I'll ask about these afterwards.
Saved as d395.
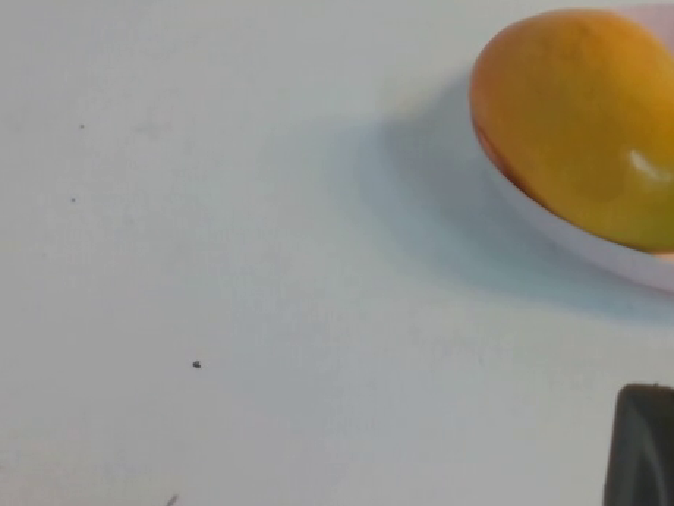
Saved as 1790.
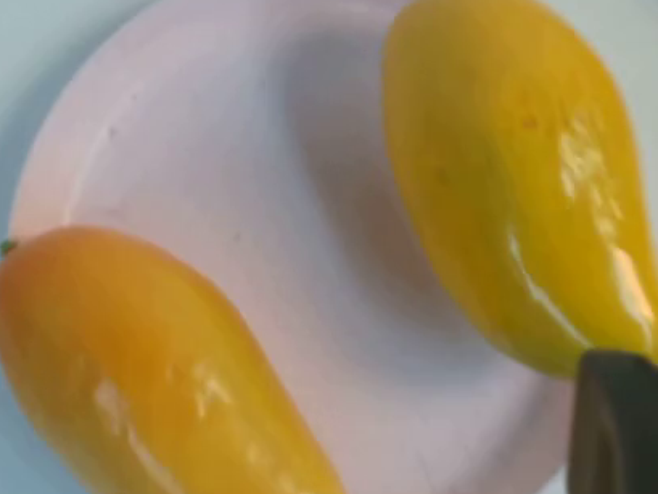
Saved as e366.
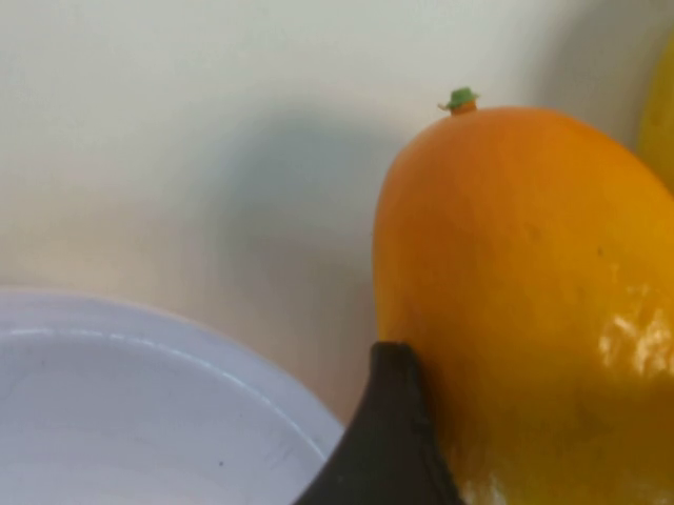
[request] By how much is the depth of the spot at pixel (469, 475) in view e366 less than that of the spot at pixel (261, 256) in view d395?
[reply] 228mm
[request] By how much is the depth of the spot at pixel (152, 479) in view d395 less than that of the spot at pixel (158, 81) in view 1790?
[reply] 67mm
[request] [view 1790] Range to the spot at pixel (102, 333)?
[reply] 251mm
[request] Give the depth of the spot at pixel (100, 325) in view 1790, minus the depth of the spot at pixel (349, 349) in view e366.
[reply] 90mm
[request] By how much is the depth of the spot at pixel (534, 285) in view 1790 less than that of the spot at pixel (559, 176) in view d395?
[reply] 44mm
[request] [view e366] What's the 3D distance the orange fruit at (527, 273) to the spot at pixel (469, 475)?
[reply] 31mm
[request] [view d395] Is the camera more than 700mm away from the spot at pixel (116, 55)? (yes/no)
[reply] no
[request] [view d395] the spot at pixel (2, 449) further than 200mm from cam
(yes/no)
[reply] yes
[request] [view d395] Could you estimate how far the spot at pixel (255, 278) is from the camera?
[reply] 312mm
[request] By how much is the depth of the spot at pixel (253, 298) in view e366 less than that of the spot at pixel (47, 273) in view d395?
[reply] 157mm
